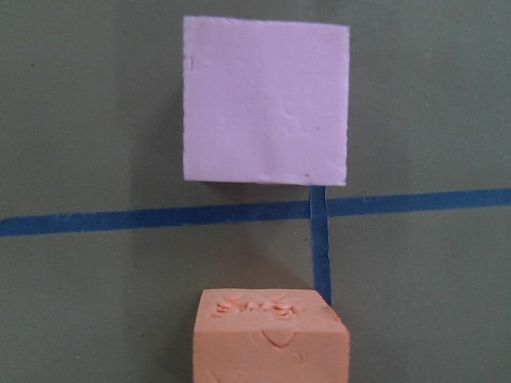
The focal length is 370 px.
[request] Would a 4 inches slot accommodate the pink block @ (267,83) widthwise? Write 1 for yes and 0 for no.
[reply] 1
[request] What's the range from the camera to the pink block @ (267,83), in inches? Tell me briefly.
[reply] Around 5.5 inches.
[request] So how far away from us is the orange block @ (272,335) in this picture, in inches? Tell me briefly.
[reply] Looks like 5.6 inches.
